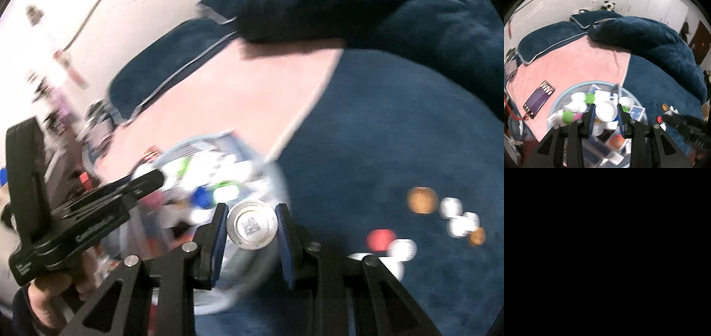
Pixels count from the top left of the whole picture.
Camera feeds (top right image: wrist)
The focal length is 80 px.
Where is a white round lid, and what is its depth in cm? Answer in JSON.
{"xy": [606, 111], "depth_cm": 10.8}
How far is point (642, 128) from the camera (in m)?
0.065
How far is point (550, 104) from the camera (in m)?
0.222
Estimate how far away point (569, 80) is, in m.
0.299
